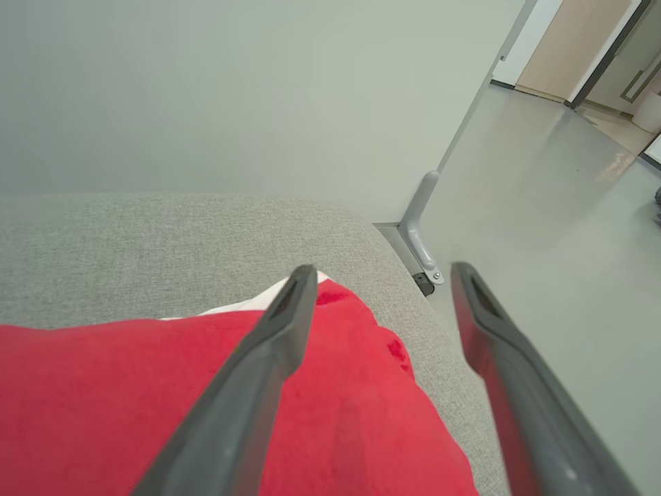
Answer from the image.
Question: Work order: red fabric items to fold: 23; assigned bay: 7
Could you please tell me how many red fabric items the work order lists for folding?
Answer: The work order lists 23 red fabric items to fold.

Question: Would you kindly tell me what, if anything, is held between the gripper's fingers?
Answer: Nothing appears to be held

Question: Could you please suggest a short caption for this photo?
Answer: Gripper above red fabric

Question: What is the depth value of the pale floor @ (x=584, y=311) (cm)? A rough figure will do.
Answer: Depth: 102cm.

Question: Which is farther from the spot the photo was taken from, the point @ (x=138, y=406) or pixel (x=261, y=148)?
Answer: Pixel (x=261, y=148) sits farther back.

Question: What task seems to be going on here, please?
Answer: The gripper seems to be getting ready to pick up or handle the red fabric.

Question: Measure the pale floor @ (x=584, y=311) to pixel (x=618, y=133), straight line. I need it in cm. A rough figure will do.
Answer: Around 289cm.

